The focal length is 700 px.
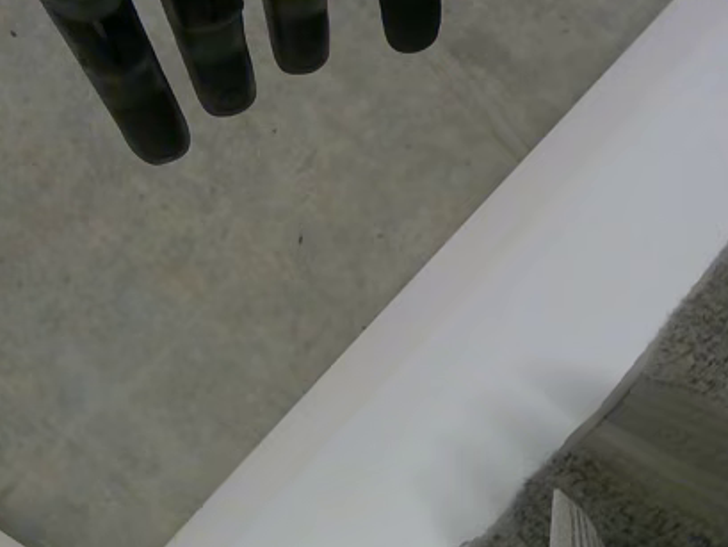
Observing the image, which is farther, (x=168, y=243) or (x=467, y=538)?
(x=168, y=243)

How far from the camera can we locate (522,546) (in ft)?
0.803

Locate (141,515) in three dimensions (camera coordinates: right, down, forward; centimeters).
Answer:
(-20.1, 22.0, 64.2)

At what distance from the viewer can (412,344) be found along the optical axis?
1.661 feet

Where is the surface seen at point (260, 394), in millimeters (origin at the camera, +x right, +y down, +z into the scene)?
(-94, 112, 650)

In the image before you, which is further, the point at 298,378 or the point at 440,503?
the point at 298,378

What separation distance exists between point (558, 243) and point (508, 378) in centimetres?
12.1

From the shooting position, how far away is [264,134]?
0.630m

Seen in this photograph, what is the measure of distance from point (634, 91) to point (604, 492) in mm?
403

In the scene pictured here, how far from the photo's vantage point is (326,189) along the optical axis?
64.3 centimetres

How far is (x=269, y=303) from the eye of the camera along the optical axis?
64.4 cm

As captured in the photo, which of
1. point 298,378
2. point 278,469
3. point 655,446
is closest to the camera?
point 655,446

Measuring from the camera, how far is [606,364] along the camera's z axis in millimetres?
287

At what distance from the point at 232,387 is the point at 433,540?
384 mm

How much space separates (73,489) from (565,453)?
20.09 inches

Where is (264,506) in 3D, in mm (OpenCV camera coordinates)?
(-71, 168, 501)

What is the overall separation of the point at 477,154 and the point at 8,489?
514 mm

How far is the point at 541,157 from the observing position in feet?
2.025

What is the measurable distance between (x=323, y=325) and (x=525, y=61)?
12.36 inches

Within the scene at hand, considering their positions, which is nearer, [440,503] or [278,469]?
[440,503]

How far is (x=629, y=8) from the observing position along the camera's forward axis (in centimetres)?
67.5

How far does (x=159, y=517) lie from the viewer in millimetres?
645

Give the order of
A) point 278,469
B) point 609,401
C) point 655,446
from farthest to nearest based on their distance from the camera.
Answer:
point 278,469, point 609,401, point 655,446
